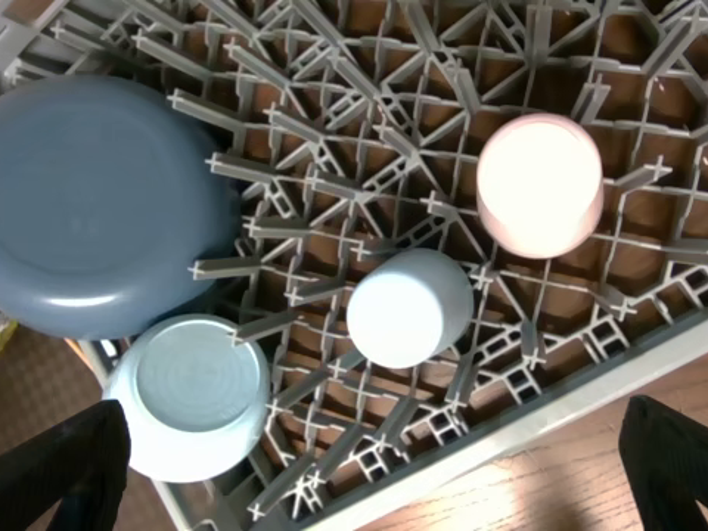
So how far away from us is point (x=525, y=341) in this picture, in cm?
The depth is 32.1 centimeters.
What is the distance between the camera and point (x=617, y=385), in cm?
Around 30.4 centimeters.
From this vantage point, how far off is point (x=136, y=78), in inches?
Around 17.0 inches.
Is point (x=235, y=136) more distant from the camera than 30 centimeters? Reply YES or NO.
YES
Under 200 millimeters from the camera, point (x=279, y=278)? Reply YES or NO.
NO
